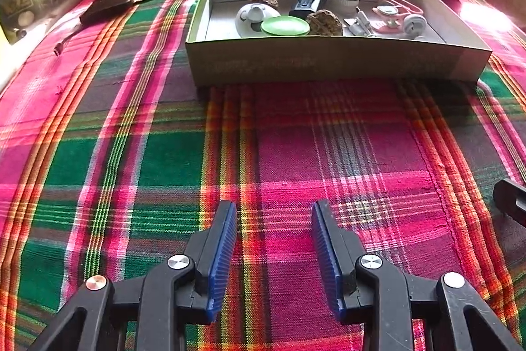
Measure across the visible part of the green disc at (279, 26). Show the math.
Real size ≈ 3.3 cm
Endpoints: (260, 26), (309, 26)
Size in the image = 309 - 260 = 49 px
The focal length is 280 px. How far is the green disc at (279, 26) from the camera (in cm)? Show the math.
Depth = focal length * real size / size in the image = 280 * 3.3 / 49 = 18.9 cm
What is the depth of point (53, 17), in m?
0.334
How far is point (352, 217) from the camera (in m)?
0.128
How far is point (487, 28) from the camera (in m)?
0.286
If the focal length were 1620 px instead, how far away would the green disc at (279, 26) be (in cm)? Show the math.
Depth = focal length * real size / size in the image = 1620 * 3.3 / 49 = 109.1 cm
